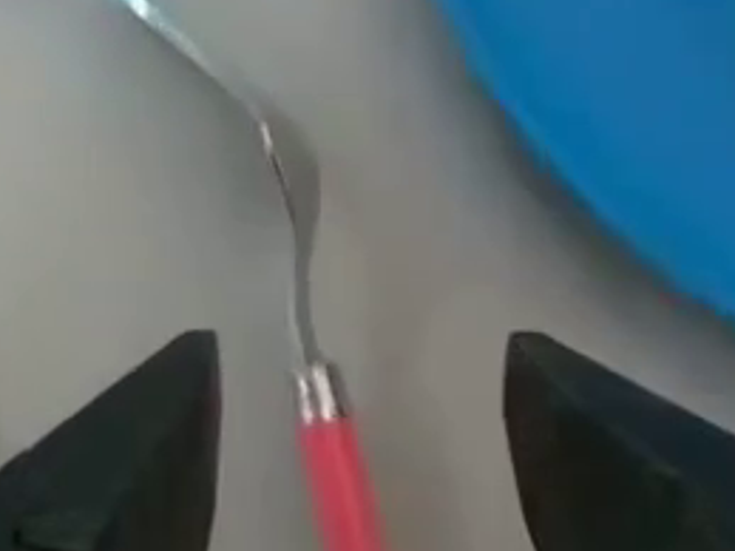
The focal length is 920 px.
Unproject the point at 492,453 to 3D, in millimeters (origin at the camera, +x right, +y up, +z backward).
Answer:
(20, -29, -156)

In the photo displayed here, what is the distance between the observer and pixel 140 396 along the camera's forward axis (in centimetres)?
8.4

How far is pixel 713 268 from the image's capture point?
142 millimetres

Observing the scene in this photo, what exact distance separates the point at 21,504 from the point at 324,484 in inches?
3.39

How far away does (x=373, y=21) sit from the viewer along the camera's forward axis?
16.5 cm

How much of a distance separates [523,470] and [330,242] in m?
0.070

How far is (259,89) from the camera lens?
0.544 ft

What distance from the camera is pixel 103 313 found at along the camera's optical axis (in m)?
0.165

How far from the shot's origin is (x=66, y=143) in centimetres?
16.9

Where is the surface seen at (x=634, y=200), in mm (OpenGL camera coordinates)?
(40, 12, -145)

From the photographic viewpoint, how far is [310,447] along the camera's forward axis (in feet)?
0.488

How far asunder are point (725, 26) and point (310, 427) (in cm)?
9.4

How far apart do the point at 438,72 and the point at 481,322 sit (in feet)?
0.146

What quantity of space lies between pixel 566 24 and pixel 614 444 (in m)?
0.091

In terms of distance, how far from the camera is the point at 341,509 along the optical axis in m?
0.146

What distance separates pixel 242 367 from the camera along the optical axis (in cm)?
16.2

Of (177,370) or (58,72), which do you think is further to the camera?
(58,72)

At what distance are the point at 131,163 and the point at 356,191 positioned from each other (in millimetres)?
42

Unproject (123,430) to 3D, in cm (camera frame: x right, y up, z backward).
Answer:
(-2.1, -1.3, -7.7)

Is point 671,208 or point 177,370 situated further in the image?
point 671,208
